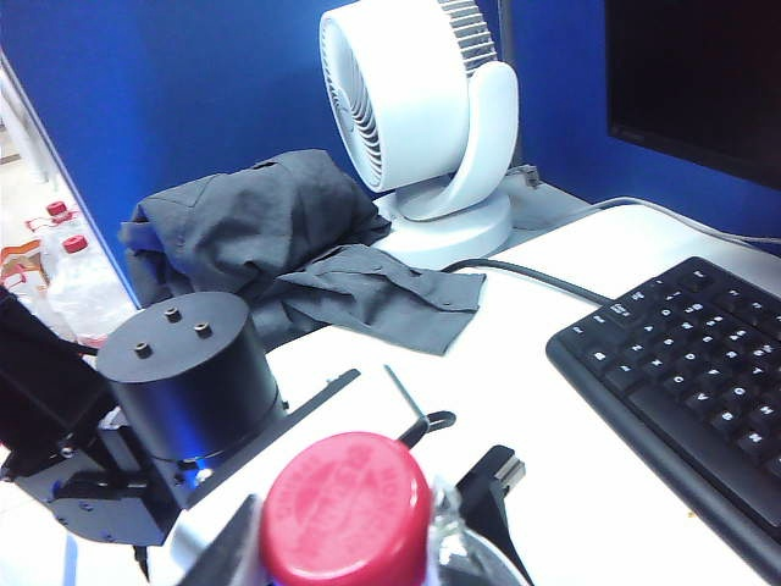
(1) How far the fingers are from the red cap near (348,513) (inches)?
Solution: Close to 0.2 in.
